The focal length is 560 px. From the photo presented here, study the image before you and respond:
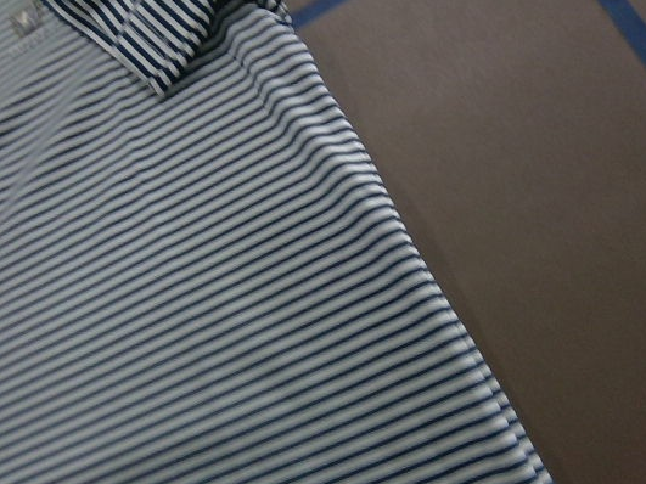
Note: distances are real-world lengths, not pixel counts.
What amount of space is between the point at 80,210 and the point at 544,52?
0.237 m

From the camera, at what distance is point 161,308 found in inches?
10.60

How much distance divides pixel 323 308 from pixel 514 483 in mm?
100

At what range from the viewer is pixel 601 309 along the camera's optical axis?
0.215 meters

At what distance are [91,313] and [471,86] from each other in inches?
8.26

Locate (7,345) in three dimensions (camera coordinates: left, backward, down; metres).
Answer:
(0.159, -0.291, 0.053)

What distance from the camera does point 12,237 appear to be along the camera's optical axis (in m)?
0.305

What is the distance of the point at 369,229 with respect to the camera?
0.785 feet

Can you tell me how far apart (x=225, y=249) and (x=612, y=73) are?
0.611ft

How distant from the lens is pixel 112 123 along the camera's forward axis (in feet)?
0.986

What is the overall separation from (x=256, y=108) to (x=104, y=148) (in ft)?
0.285

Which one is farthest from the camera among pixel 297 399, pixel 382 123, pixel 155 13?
pixel 155 13

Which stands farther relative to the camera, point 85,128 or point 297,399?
point 85,128

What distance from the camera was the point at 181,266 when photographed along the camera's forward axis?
10.64 inches

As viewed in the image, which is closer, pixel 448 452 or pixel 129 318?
pixel 448 452

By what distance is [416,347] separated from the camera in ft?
0.733

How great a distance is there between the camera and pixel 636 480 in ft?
0.652

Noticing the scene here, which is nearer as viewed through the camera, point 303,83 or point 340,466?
point 340,466

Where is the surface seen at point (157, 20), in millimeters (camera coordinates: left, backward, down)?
(85, -294, -114)

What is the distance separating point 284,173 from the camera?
10.27 inches

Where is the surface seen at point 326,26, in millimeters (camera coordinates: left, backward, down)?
(-2, -280, -107)

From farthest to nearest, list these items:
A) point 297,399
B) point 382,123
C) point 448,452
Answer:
point 382,123 → point 297,399 → point 448,452

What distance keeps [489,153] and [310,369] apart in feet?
0.395
